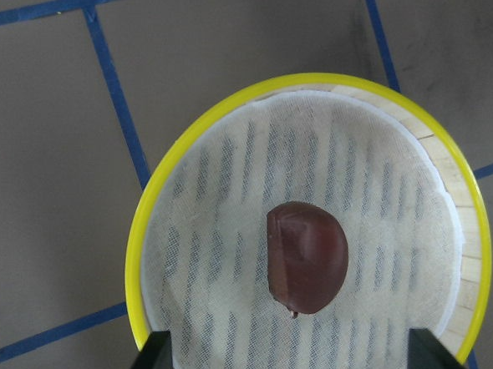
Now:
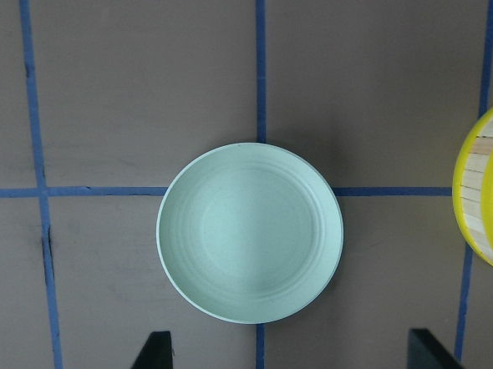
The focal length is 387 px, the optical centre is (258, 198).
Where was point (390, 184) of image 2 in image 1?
[55, 323]
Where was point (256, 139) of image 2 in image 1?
out of view
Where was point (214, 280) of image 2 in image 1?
out of view
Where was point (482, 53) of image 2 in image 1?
[112, 113]
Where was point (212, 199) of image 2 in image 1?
out of view
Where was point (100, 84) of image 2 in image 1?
out of view
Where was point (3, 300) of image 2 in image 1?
out of view
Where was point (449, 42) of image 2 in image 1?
[60, 113]
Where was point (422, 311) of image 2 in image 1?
out of view
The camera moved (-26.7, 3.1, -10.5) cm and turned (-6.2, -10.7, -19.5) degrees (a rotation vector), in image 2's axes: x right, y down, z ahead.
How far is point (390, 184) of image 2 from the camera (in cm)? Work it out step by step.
In image 1: (55, 323)
Lens distortion: small
With the camera's turn undone = (55, 323) rotated by (6.2, 10.7, 19.5) degrees = (122, 215)
Disparity in x = 122 - 390 = -268 px
Pixels from centre = 122 - 258 = -136 px
Depth = (focal length · move right - pixels from centre · move ahead) / disparity = (387 · (-26.7) - (-136) · (-10.5)) / (-268) = (-10332.9 - 1428) / (-268) = -11760.9 / (-268) = 43.9 cm
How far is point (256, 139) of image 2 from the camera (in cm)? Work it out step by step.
In image 1: out of view, so can't triangulate
Depth ≈ 42.6 cm
